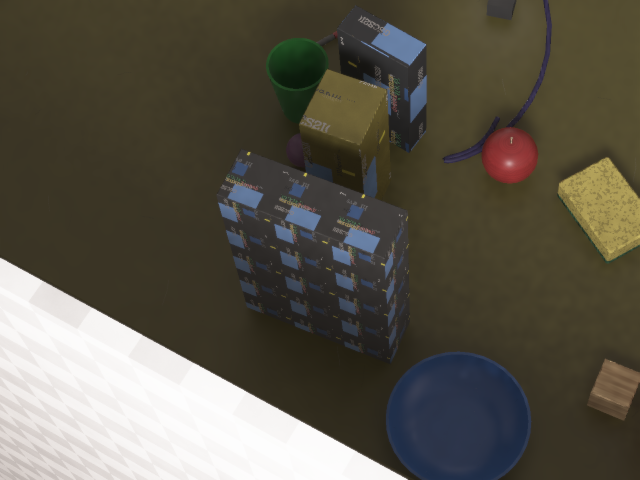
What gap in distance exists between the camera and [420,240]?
1643 mm

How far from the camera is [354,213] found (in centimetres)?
135.9

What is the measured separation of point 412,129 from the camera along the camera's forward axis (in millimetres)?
1654

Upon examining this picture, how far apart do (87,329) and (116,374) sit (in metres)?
0.073

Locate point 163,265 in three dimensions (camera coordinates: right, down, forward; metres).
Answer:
(-0.177, 0.029, 1.649)

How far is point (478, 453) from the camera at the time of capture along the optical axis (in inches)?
60.11

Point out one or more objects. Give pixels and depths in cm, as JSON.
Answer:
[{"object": "box", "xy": [388, 69], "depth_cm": 155.7}, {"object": "block", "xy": [614, 389], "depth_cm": 150.9}]

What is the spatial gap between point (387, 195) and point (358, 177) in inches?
5.44

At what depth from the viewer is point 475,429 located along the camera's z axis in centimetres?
153.8

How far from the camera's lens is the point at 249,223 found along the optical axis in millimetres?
1404

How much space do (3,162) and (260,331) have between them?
38.0 cm

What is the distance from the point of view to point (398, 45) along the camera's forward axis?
154.0 cm

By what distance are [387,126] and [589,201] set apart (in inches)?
9.68

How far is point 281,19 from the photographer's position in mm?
1785

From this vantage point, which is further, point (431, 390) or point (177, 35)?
point (177, 35)

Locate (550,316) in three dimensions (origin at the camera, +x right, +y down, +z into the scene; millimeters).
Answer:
(251, 83, 1593)

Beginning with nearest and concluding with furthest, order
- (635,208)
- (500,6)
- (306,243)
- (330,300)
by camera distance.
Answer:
1. (306,243)
2. (330,300)
3. (635,208)
4. (500,6)

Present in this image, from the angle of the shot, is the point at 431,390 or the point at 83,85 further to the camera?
the point at 83,85
